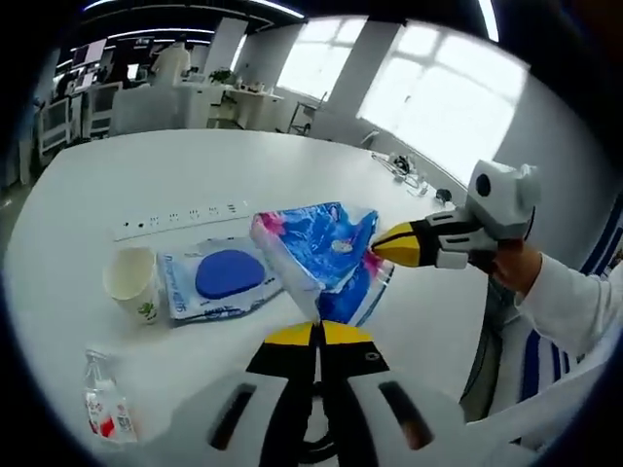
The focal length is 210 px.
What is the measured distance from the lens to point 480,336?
373mm

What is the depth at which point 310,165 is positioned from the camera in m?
0.74

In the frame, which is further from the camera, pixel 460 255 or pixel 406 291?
pixel 406 291

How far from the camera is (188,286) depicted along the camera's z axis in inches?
9.27

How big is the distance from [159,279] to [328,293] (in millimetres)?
261

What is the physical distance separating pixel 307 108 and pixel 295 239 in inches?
115.84

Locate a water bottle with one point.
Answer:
(107, 413)

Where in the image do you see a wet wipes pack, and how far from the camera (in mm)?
[219,280], 263 mm

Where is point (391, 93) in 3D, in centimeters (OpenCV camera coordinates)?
(90.6, -170.9, 200.2)

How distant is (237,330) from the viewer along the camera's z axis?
0.23 m

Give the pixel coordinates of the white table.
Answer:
(116, 185)

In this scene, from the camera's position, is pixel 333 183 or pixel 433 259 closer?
pixel 433 259

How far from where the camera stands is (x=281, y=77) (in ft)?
11.03

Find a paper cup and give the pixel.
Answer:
(130,282)

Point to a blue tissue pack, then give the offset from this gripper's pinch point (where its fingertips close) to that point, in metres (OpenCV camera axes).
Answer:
(326, 249), offset (0.008, -0.038, 0.021)

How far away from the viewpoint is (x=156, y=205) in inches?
12.55

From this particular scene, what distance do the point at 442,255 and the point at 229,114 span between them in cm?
496.4

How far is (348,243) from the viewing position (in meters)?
0.16

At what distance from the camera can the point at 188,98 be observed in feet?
5.96

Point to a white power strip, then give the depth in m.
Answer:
(180, 219), 0.325 m

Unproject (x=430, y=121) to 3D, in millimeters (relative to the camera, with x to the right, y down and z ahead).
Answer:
(1235, -1222, 1774)

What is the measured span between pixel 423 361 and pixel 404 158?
1578mm

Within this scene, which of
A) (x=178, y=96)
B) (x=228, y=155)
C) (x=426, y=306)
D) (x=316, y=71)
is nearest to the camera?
(x=426, y=306)
